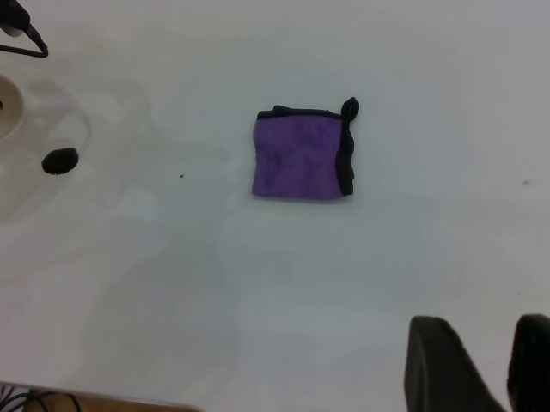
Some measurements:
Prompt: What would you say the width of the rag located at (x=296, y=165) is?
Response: 11.2 cm

